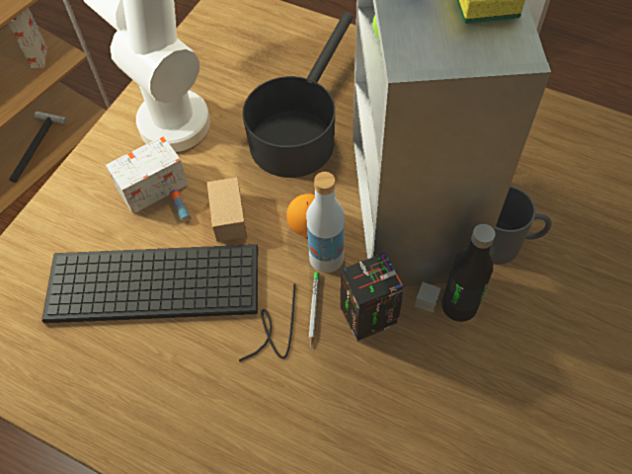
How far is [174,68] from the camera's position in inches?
47.68

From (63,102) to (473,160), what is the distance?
1948 millimetres

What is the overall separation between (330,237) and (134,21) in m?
0.47

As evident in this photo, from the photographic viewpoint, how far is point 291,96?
4.506 feet

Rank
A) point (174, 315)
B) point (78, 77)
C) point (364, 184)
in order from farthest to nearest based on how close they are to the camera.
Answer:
point (78, 77), point (364, 184), point (174, 315)

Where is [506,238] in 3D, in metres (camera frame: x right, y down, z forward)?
(0.308, 0.002, 1.147)

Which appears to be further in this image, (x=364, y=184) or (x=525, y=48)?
(x=364, y=184)

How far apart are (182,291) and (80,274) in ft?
0.60

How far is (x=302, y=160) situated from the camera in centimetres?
128.6

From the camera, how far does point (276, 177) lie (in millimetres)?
1329

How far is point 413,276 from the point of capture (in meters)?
1.18

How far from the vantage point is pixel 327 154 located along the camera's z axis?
1.33m

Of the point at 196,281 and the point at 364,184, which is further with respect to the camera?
the point at 364,184

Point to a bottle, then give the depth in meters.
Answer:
(469, 276), 1.043 meters

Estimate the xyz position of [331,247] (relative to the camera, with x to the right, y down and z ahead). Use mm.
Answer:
(25, 17, 1149)

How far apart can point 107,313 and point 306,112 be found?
54.8 cm

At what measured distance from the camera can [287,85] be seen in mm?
1349

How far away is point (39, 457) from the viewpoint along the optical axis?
6.078 feet

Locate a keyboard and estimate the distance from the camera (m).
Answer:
[152,283], 1.199 m
